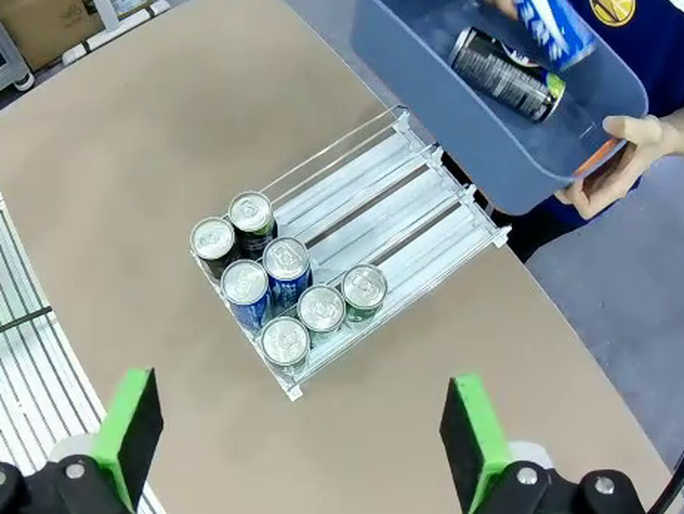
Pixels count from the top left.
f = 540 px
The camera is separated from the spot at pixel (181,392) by 66.7cm.
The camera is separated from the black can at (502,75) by 49.6cm.
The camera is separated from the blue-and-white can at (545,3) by 44.6cm.
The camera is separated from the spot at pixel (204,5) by 88.3cm.
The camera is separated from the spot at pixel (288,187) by 77.1cm.
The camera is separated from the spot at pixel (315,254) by 73.4cm.
